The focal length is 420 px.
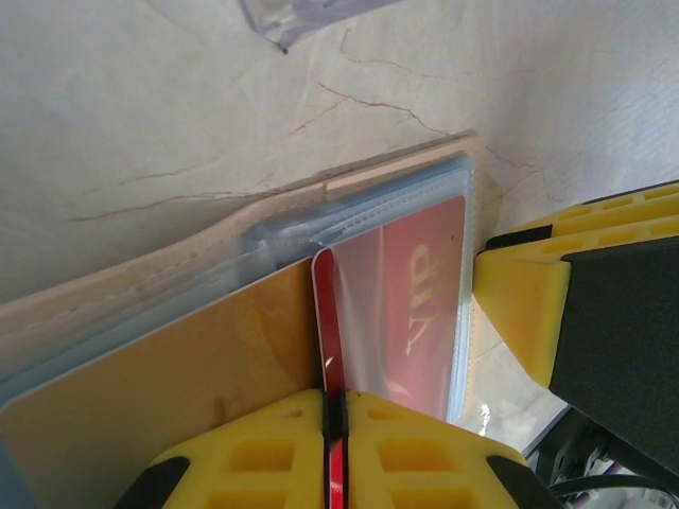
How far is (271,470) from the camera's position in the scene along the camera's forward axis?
6.9cm

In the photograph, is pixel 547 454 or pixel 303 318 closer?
pixel 303 318

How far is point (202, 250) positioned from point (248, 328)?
1.7 centimetres

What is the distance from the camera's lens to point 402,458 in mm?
70

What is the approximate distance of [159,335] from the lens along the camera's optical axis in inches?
2.73

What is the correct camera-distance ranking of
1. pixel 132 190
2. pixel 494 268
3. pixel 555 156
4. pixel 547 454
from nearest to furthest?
1. pixel 132 190
2. pixel 494 268
3. pixel 555 156
4. pixel 547 454

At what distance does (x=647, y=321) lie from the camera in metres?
0.09

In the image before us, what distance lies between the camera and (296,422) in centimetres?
7.3

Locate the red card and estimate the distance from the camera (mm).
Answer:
[408,306], 110 mm

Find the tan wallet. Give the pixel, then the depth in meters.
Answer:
(106,292), 0.067 meters

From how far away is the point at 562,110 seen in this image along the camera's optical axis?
0.489 ft

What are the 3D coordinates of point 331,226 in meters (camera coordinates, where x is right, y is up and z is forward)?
(0.000, 0.006, 0.090)

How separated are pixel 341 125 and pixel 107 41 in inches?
1.77

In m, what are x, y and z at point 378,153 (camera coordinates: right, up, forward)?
(0.010, 0.024, 0.097)

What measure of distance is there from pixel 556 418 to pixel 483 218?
0.19 metres

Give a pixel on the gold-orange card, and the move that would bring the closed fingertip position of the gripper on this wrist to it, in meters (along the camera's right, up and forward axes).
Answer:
[159, 382], offset (-0.030, 0.014, -0.022)

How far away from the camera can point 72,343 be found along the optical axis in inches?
2.58

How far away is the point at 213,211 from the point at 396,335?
59 millimetres

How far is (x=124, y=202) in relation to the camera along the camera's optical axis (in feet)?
0.21

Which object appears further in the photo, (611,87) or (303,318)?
(611,87)
